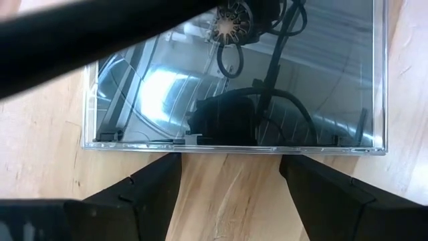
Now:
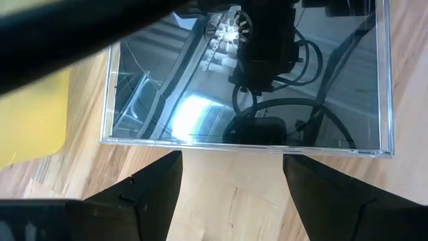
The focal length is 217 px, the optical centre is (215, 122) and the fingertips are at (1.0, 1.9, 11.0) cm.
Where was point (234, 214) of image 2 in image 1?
[81, 168]
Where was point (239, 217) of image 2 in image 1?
[87, 173]
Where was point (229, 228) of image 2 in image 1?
[75, 187]
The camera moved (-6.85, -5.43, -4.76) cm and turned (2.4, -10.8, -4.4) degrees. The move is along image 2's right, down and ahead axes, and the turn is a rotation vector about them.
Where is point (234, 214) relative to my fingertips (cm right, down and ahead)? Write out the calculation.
Same point in image 1: (81, 168)
Lens distortion: small
Without the rotation = (81, 168) rotated by (-2.4, 10.8, 4.4) degrees = (128, 165)
Parallax in x = 128 - 234 = -106 px
Pixels from centre = 128 - 215 = -87 px
Depth = (focal length * move right - pixels from centre * move ahead) / parallax = (217 * (-6.85) - (-87) * (-4.76)) / (-106) = (-1486.45 - 414.12) / (-106) = -1900.57 / (-106) = 17.9 cm
Right of the camera = (x - centre x) * depth / focal length = (234 - 215) * 17.9 / 217 = 1.6 cm
Down from the camera = (y - centre y) * depth / focal length = (214 - 122) * 17.9 / 217 = 7.6 cm
From the fingertips = (right, down, depth) - fingertips = (1.6, 7.6, 17.9) - (1.0, 1.9, 11.0) = (0.6, 5.7, 6.9) cm
Would the fingertips close on that exact spot? no
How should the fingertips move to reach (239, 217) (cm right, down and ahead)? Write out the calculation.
Same point in image 1: (87, 173)
Lens distortion: small
Without the rotation = (87, 173) rotated by (-2.4, 10.8, 4.4) degrees = (133, 170)
Parallax in x = 133 - 239 = -106 px
Pixels from centre = 133 - 215 = -82 px
Depth = (focal length * move right - pixels from centre * move ahead) / parallax = (217 * (-6.85) - (-82) * (-4.76)) / (-106) = (-1486.45 - 390.32) / (-106) = -1876.77 / (-106) = 17.7 cm
Right of the camera = (x - centre x) * depth / focal length = (239 - 215) * 17.7 / 217 = 2.0 cm
Down from the camera = (y - centre y) * depth / focal length = (217 - 122) * 17.7 / 217 = 7.7 cm
From the fingertips = (right, down, depth) - fingertips = (2.0, 7.7, 17.7) - (1.0, 1.9, 11.0) = (1.0, 5.8, 6.7) cm
Would the fingertips close on that exact spot? no
